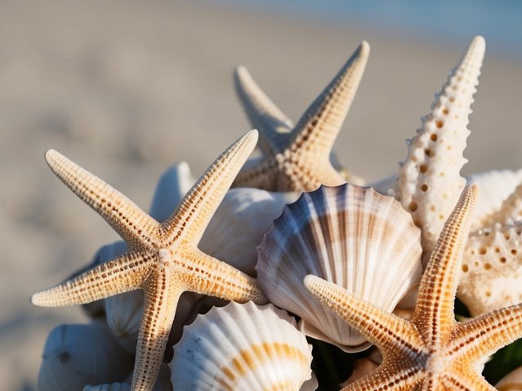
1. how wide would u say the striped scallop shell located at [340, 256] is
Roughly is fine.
6 cm.
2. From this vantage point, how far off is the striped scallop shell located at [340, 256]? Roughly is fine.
51 cm.
